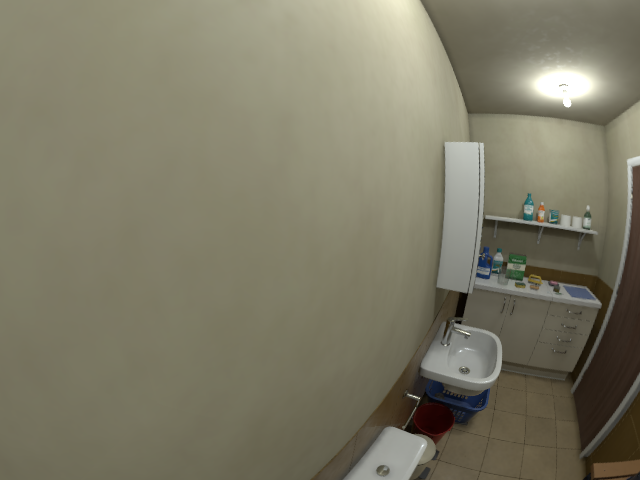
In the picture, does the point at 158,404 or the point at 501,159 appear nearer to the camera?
the point at 158,404

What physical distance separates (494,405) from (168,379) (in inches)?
89.84

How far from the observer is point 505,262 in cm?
188.9

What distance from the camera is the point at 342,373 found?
352mm

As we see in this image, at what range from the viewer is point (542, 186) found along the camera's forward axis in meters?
1.54

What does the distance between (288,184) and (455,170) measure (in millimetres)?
776

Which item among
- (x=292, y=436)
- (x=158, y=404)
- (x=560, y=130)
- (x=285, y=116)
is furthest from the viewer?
(x=560, y=130)

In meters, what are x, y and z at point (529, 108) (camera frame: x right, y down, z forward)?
(1.861, -1.168, 1.332)

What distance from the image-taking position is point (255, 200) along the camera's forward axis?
19.1cm

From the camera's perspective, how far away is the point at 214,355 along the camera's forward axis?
172 millimetres

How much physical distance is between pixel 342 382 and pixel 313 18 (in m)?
0.53

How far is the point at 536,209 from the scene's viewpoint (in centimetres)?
161.9

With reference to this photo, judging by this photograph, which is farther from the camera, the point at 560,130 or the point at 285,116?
the point at 560,130

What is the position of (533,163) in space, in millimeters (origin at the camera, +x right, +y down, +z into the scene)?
(2014, -722, 1561)

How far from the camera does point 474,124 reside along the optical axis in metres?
1.87

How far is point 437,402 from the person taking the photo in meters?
1.29

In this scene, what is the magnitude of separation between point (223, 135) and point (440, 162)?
2.548 feet

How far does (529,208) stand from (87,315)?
2.54 m

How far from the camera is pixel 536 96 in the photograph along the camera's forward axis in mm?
1092

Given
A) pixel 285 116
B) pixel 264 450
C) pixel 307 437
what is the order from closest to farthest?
pixel 285 116 < pixel 264 450 < pixel 307 437

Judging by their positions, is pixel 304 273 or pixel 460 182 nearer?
pixel 304 273

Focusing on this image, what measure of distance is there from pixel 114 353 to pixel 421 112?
71.1 centimetres

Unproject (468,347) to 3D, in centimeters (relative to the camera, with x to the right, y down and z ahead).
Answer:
(87.7, 63.5, 113.8)
